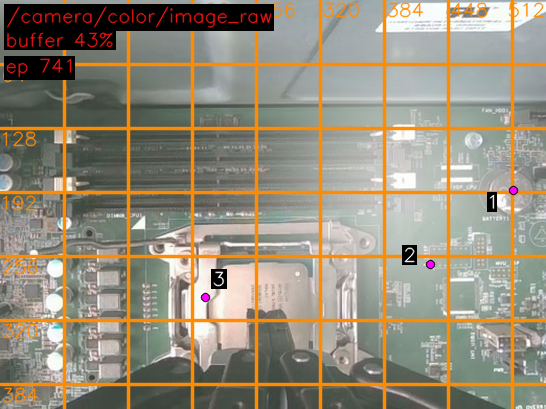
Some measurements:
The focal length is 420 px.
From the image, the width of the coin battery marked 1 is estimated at 2.3 centimetres.
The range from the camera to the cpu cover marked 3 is 18.1 centimetres.
